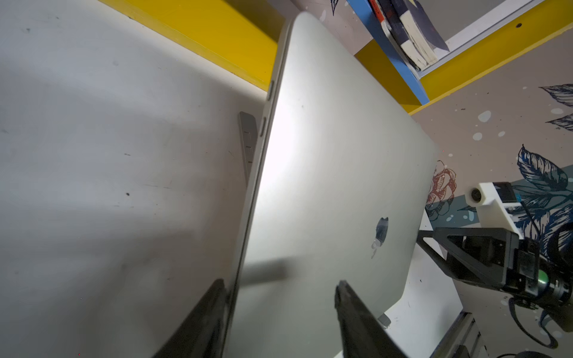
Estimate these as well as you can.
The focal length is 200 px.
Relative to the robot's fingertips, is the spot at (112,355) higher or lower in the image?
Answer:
In the image, the spot at (112,355) appears lower than the robot's fingertips.
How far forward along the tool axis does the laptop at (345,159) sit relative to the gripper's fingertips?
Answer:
5.4 centimeters or so.
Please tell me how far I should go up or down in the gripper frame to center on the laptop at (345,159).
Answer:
Just 3.9 centimeters up.
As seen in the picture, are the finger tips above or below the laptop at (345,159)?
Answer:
The finger tips appear below the laptop at (345,159) in the picture.
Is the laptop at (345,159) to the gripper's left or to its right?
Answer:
My answer: right.
